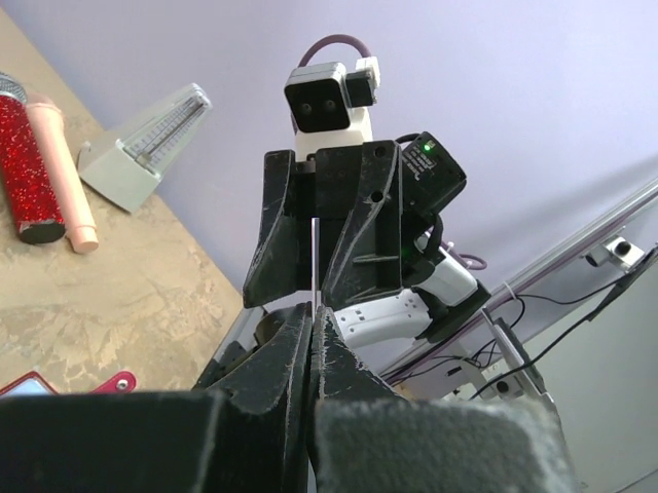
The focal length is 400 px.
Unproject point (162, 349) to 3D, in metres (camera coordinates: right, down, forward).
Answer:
(-0.204, 0.118, 0.472)

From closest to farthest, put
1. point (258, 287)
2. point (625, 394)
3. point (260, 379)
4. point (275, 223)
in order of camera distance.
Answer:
point (260, 379) < point (258, 287) < point (275, 223) < point (625, 394)

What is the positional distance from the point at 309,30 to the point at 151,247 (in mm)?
452

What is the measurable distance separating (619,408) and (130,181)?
284.9cm

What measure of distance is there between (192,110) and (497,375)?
78.1 centimetres

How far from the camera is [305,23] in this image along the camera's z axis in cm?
68.8

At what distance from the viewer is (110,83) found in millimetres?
709

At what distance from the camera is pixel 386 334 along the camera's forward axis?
1.825 feet

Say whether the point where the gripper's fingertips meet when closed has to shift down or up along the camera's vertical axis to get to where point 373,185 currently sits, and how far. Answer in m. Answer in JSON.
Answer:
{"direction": "up", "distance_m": 0.064}

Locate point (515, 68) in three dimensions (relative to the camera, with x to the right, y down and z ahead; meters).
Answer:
(0.311, -0.314, 0.687)

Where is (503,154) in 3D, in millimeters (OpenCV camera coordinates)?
(306, -174, 727)

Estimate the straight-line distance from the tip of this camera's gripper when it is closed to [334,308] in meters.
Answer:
0.05

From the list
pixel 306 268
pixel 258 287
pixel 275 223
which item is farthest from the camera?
pixel 306 268

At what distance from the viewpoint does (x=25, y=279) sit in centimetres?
36.3

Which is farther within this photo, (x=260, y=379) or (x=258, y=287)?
(x=258, y=287)

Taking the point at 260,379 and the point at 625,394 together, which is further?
the point at 625,394

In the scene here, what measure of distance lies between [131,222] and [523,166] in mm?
674

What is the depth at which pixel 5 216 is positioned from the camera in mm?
391

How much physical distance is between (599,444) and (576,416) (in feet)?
0.85

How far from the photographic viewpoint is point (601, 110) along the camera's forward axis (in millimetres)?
698

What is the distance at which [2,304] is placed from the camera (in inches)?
12.97

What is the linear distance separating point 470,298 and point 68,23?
0.82 metres

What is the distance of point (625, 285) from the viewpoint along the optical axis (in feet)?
2.09

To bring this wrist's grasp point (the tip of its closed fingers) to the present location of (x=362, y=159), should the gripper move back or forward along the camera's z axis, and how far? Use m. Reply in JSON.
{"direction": "forward", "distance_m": 0.109}

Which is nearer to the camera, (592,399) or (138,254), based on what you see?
(138,254)

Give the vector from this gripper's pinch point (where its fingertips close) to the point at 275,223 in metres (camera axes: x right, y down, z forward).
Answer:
(-0.029, -0.041, 0.099)

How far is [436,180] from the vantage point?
33.4 cm
